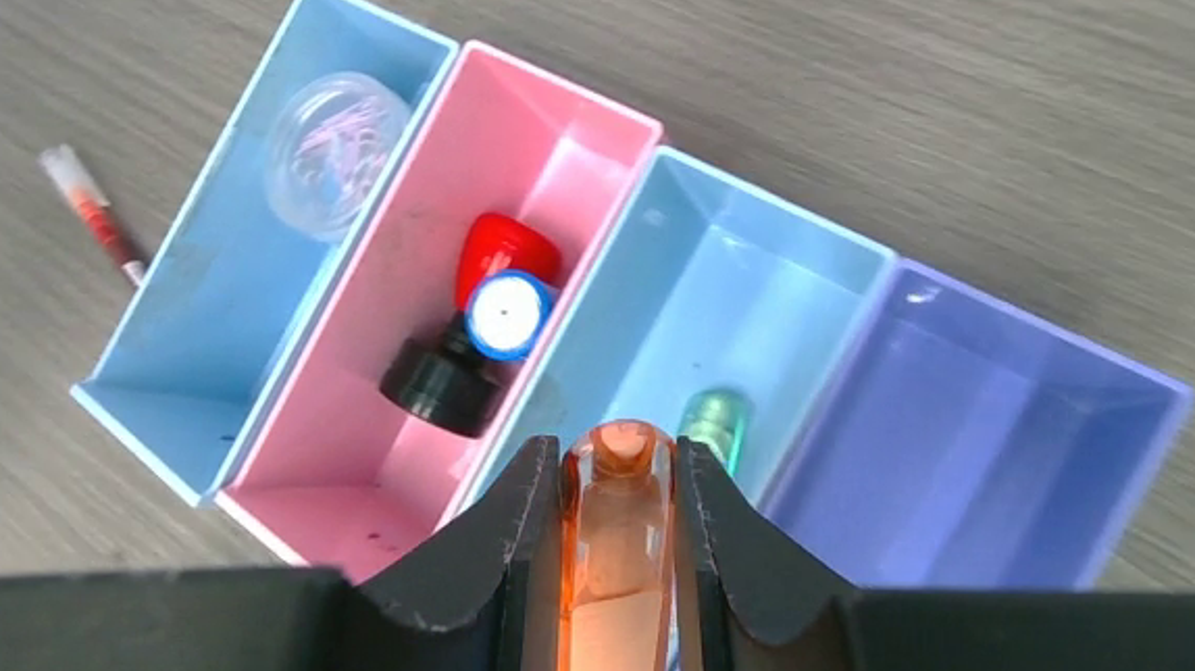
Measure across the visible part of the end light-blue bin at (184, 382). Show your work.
Actual span ≈ 16.4 cm
Edge pixels: (139, 455), (389, 15)
Apparent span = √((389 - 139)² + (455 - 15)²) = 506 px
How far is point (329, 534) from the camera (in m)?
0.264
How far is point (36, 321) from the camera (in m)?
0.392
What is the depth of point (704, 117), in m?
0.304
